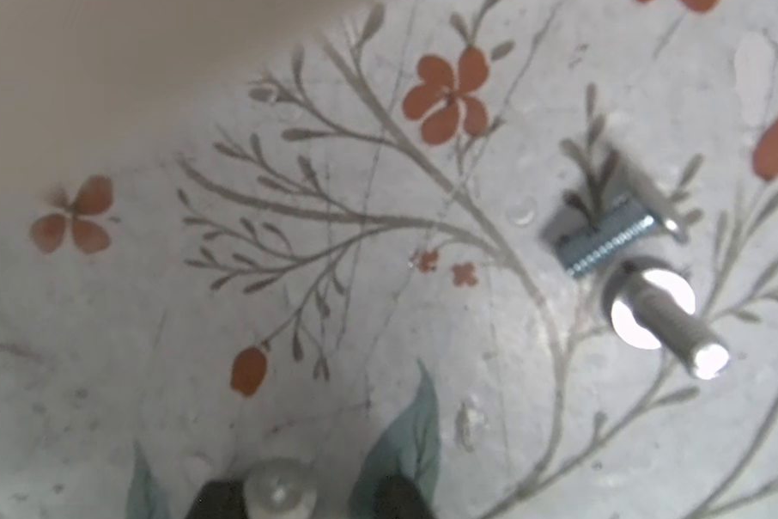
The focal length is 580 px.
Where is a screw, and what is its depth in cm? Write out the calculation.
Position in the image: (653, 307)
Endpoints: (619, 289), (728, 350)
Span in the image = √((728 - 619)² + (350 - 289)²) = 125 px
Real span ≈ 1.9 cm
Distance from the camera = focal length × real span / span in the image = 580 × 1.9 / 125 = 8.8 cm
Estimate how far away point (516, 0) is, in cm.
7.8
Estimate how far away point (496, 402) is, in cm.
9.1
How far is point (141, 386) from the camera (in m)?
0.09
